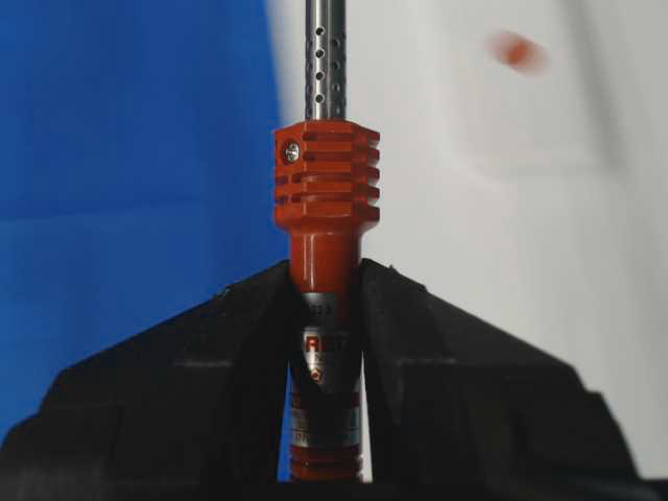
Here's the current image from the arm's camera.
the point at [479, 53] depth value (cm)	32.5
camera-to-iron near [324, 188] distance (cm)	14.5
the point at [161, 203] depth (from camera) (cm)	33.6
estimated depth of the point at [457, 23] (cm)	33.1
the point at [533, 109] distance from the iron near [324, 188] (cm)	20.1
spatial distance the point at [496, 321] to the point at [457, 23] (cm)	14.8
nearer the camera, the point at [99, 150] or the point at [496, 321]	point at [496, 321]
